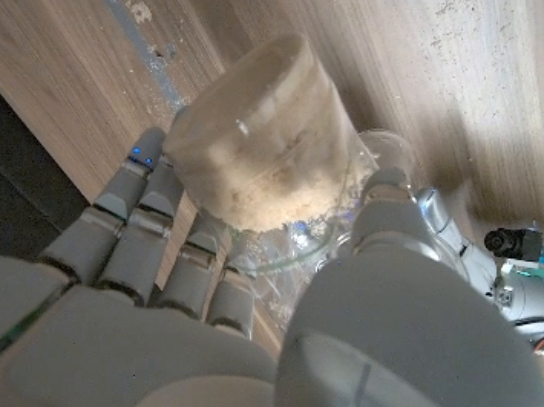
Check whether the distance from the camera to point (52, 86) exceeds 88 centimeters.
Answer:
no
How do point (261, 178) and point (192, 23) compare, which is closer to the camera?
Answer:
point (261, 178)
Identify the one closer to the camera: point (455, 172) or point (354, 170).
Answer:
point (354, 170)
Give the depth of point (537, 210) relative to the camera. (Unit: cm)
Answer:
46.2 centimeters
